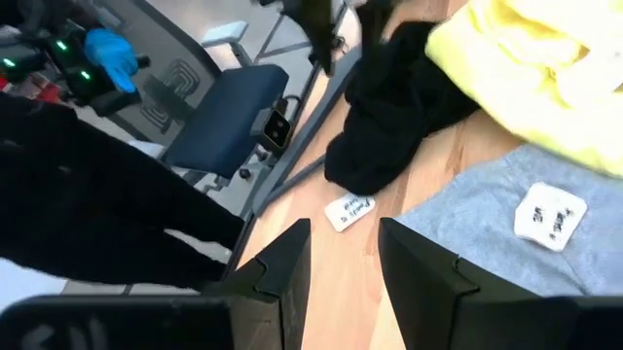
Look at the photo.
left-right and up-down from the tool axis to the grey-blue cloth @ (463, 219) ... right: 12 centimeters, down: 7 centimeters
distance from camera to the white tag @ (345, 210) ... 34 centimeters
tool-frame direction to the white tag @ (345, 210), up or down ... down
